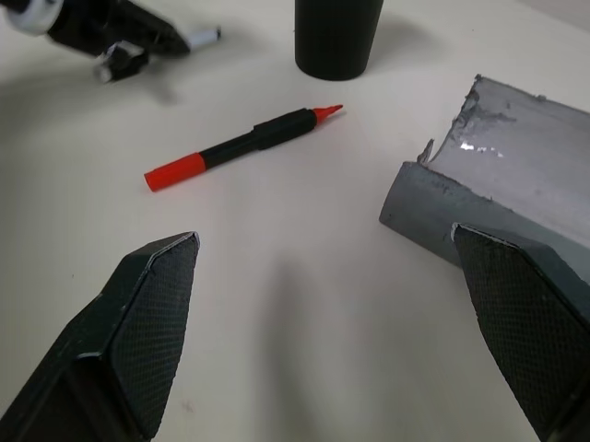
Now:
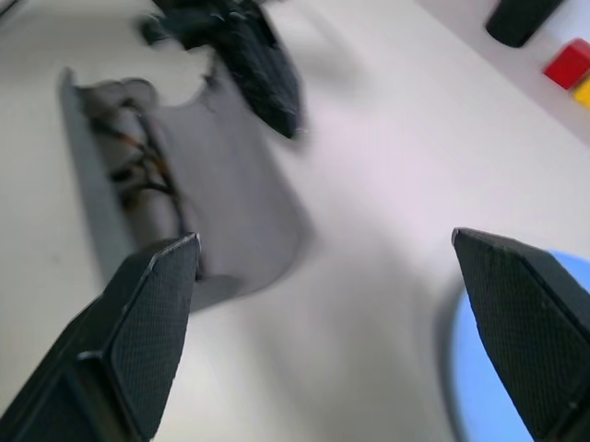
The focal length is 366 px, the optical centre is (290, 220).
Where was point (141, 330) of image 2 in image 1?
on the gripper
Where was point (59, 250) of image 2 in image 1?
[200, 385]
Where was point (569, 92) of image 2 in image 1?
out of view
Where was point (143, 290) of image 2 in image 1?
on the gripper
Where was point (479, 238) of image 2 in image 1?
on the gripper
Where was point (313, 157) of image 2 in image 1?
hidden
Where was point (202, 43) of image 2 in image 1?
moved
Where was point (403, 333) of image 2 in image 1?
out of view
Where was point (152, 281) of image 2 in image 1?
on the gripper
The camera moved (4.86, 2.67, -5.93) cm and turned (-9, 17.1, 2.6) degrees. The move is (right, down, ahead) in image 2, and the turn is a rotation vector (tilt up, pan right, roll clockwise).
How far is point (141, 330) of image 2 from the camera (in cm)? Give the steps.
Same point in image 1: it moves with the camera, so can't triangulate
Estimated depth ~ 6.5 cm
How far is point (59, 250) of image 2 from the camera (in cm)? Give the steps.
Same point in image 1: (200, 385)
Lens distortion: small
Corrected for the turn = (200, 385) rotated by (9, -17.1, -2.6) degrees = (88, 342)
Disparity in y = 342 - 250 = 92 px
Pixels from centre = 342 - 220 = 122 px
Depth = (focal length * move down - pixels from centre * move ahead) / disparity = (366 * 2.67 - 122 * (-5.93)) / 92 = (977.22 - (-723.46)) / 92 = 1700.68 / 92 = 18.5 cm
